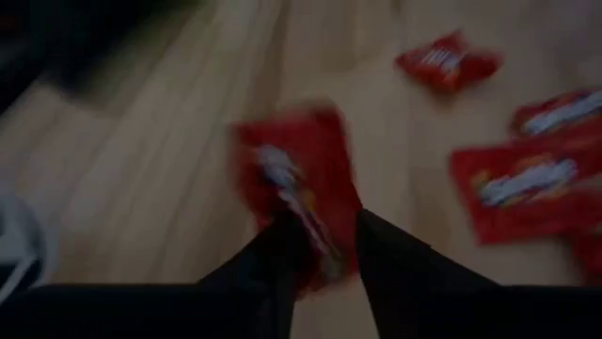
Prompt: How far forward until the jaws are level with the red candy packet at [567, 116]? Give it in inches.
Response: 5.0in.

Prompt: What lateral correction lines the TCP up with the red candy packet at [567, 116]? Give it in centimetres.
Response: Right 18.5cm.

